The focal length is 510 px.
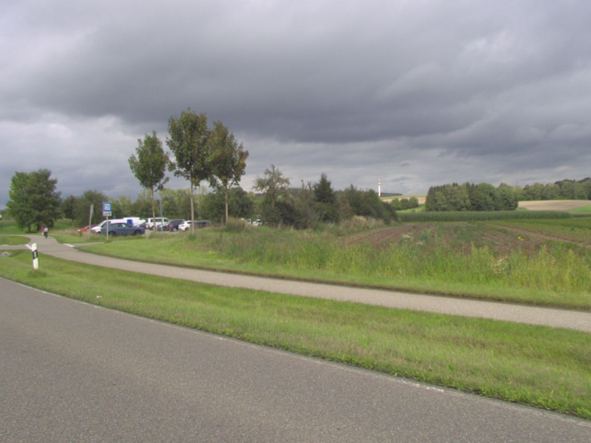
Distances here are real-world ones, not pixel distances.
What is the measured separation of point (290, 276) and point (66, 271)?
913cm

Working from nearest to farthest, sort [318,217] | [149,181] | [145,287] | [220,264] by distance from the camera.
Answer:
[145,287] < [220,264] < [149,181] < [318,217]

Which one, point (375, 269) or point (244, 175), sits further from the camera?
point (244, 175)

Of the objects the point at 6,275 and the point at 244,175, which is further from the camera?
the point at 244,175

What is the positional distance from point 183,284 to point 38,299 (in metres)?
3.76

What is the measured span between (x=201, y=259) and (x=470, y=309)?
1435 centimetres

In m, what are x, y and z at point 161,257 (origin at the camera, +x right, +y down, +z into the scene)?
(-6.28, 1.65, 23.52)

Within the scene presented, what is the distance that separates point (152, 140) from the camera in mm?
33763

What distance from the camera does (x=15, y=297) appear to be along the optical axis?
36.3 feet

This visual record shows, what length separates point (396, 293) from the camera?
39.3ft

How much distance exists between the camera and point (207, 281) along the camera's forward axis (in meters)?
14.9

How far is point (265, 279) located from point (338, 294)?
166 inches

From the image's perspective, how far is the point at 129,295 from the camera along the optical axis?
10962 mm

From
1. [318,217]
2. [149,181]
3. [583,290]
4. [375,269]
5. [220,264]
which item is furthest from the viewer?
[318,217]

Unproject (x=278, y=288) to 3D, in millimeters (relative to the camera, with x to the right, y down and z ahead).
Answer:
(-462, 1686, 13101)

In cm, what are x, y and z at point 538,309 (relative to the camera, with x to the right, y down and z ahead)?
(448, 157, 952)

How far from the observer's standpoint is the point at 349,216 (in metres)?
70.5

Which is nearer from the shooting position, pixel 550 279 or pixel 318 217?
pixel 550 279

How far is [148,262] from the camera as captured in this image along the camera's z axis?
22.5 metres

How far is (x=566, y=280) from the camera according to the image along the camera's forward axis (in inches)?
448

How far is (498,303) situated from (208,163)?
19418 millimetres

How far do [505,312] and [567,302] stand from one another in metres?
1.75

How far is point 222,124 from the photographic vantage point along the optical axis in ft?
115
